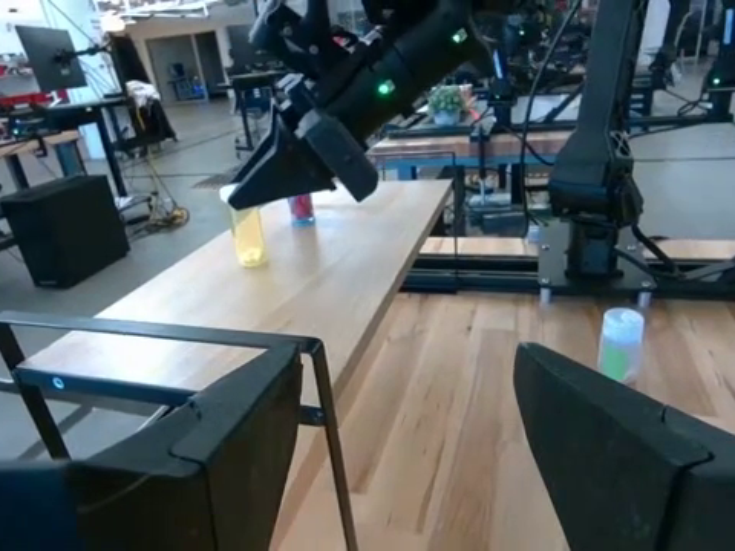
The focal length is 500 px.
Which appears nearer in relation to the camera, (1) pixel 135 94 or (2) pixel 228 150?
(1) pixel 135 94

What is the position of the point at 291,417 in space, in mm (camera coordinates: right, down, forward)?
(-14, 26, 93)

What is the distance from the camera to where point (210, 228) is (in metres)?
3.530

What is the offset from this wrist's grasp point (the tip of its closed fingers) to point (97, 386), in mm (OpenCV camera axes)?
(-155, 39, 154)

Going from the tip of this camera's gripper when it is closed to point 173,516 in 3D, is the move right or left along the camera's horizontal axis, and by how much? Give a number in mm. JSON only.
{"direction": "left", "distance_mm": 31}

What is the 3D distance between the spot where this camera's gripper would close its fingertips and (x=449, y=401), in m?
0.342

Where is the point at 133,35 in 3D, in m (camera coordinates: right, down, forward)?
(-2.081, -2.139, 4.435)

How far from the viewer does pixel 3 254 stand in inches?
136.43

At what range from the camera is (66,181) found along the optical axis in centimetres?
289.0

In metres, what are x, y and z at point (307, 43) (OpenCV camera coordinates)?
(-0.038, -0.148, 0.317)

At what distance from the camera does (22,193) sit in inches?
107.13

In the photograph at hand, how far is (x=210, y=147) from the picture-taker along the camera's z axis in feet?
16.671

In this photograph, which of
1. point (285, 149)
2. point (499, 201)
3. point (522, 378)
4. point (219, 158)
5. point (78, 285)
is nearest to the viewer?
point (522, 378)

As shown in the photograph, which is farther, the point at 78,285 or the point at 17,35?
the point at 17,35

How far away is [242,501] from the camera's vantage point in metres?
0.069

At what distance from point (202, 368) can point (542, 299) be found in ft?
1.398

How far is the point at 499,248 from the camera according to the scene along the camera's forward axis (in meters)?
0.712

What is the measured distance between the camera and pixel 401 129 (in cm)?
166.3

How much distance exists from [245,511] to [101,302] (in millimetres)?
2904

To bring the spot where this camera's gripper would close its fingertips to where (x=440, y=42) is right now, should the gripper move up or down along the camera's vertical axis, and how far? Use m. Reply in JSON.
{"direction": "up", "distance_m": 0.167}

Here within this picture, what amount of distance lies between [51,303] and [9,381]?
27.93 inches

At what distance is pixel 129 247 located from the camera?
3.336 meters

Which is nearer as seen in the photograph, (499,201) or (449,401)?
(449,401)

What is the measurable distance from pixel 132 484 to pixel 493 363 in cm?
46.1

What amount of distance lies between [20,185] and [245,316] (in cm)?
393.5

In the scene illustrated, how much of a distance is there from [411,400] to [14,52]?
14.314ft

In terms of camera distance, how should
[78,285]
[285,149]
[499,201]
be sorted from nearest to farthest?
[285,149], [499,201], [78,285]
